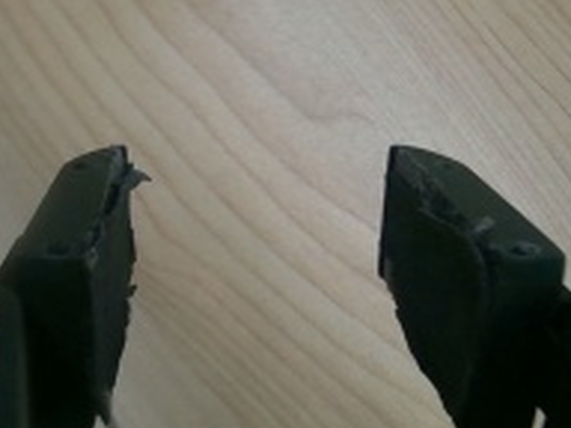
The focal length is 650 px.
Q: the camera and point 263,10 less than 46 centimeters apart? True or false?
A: true
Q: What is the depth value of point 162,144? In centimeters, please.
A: 18.2 centimeters
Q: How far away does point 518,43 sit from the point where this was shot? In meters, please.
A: 0.192 meters
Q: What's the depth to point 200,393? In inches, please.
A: 7.4 inches
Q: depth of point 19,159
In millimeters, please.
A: 177 millimeters
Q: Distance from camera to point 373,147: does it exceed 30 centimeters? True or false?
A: false
